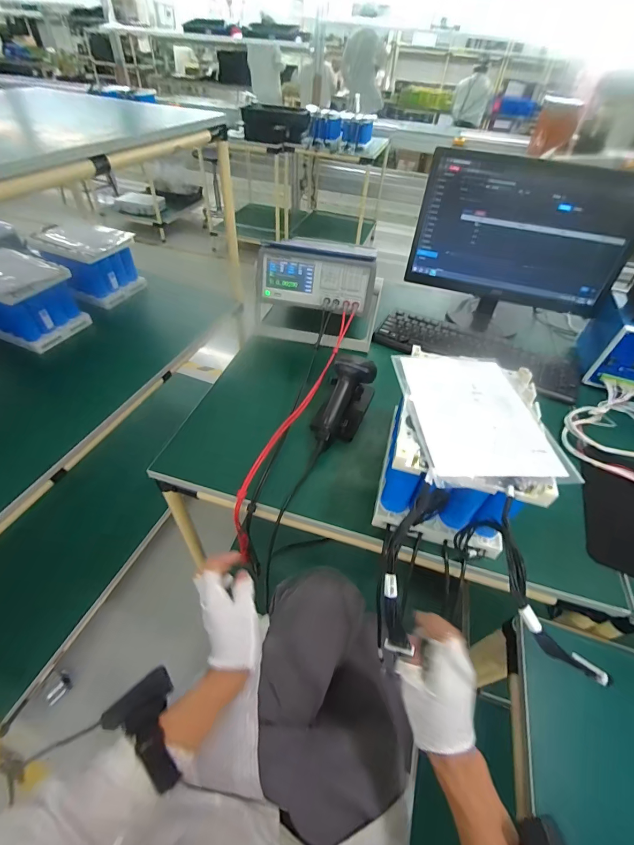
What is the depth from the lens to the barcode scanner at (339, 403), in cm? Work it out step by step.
Opposite edges: (358, 357), (323, 450)
Real size across the line of sight ~ 17.5 cm
Size in the image = sqrt((358 - 323)**2 + (450 - 357)**2) = 99 px
Focal length ~ 360 px
Depth = focal length * real size / size in the image = 360 * 17.5 / 99 = 63.6 cm
